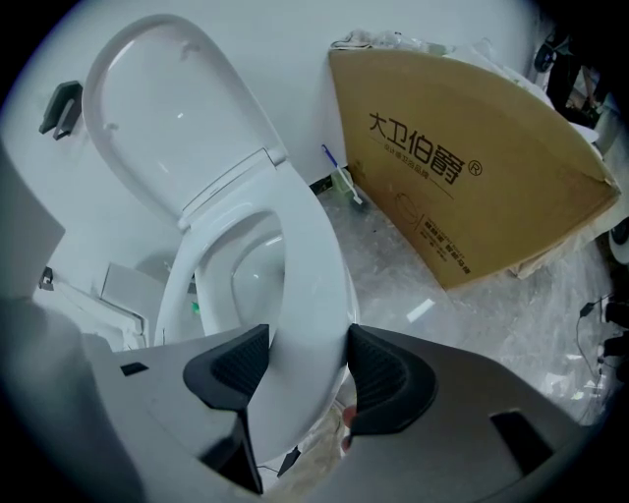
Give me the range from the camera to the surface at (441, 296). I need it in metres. about 0.481 m
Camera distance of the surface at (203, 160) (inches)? about 11.2 in
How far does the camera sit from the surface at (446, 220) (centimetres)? about 33.9 cm
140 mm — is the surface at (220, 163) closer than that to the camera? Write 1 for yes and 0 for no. 0
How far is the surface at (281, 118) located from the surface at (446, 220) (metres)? about 0.657 m
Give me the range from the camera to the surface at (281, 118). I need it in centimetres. about 43.8 cm
